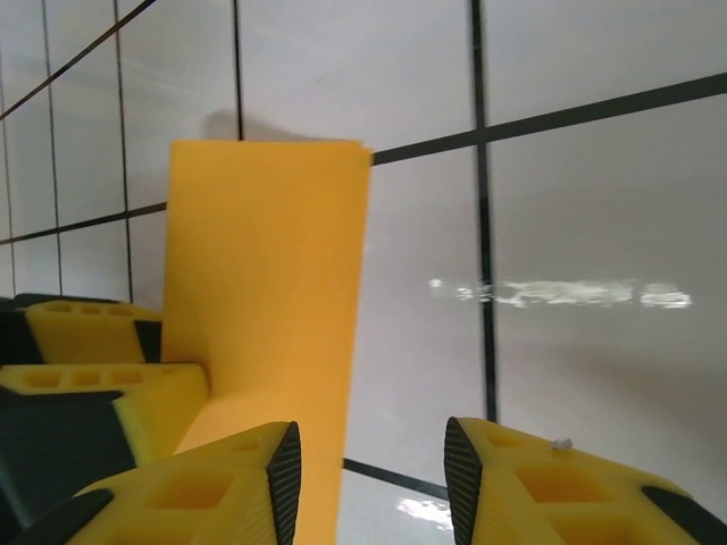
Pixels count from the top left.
Input: Is the gripper currently to the right of the orange-yellow sheet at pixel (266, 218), so that it must move left? (Y/N)
Output: Y
Input: how far till the fingertips are even with the orange-yellow sheet
Output: Roughly 86 mm
Input: How far is the orange-yellow sheet from the tool's pointing line, up or down, in the wrist camera image?
Output: 19 mm up
